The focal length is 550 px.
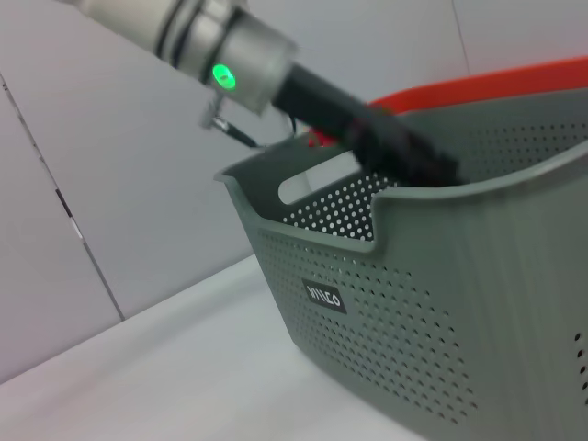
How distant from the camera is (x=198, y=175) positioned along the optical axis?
88.8cm

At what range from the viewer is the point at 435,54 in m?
0.606

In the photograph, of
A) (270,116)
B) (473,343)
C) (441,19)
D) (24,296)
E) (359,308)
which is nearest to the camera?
(473,343)

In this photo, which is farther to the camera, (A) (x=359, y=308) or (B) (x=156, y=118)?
(B) (x=156, y=118)

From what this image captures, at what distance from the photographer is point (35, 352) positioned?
81.0 centimetres

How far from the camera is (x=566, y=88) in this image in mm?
467

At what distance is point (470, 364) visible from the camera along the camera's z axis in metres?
0.304

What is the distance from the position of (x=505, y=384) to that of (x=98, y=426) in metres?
0.440

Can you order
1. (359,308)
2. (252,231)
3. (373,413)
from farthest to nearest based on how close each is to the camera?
(252,231) > (373,413) > (359,308)

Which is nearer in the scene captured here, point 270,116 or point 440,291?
point 440,291

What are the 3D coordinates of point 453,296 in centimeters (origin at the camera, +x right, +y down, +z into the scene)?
(8.0, 3.8, 29.0)

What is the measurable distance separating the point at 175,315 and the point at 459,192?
61.0 centimetres

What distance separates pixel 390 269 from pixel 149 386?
39.7 centimetres

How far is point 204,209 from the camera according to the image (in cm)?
89.7

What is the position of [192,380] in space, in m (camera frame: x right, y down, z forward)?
(-0.114, 0.168, 0.596)

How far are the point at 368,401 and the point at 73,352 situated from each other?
515 millimetres

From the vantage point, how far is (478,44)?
0.553 metres

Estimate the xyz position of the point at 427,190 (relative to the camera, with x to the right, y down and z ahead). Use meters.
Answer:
(0.061, -0.015, 0.264)

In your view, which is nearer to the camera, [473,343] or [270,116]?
[473,343]

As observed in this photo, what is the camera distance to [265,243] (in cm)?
48.7

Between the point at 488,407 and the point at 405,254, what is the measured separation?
9.6cm

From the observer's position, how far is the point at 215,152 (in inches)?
35.21

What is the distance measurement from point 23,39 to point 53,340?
0.426 metres
